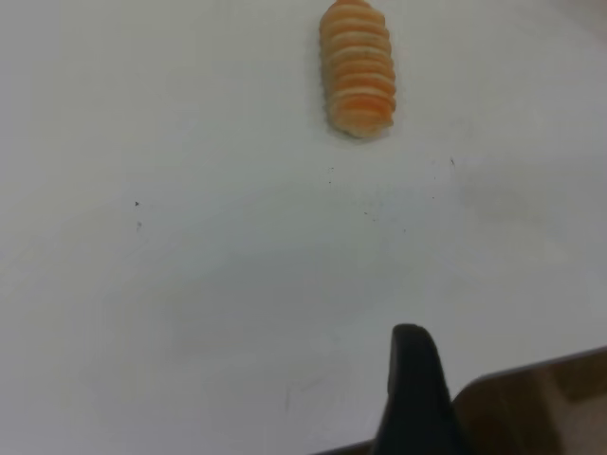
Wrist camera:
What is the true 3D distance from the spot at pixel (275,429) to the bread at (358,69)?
29.8 cm

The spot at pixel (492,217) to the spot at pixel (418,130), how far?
10.3 cm

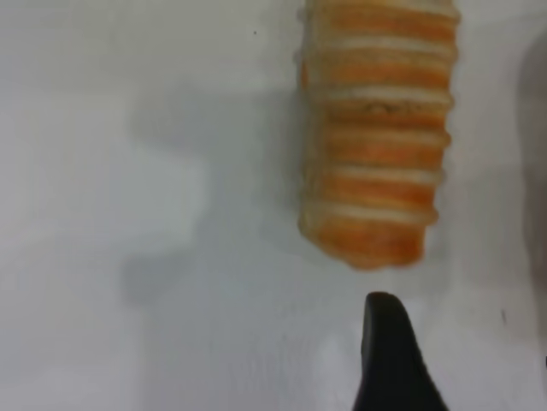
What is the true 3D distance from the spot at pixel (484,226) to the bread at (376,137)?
8.5 cm

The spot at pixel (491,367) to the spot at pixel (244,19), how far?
20.3 cm

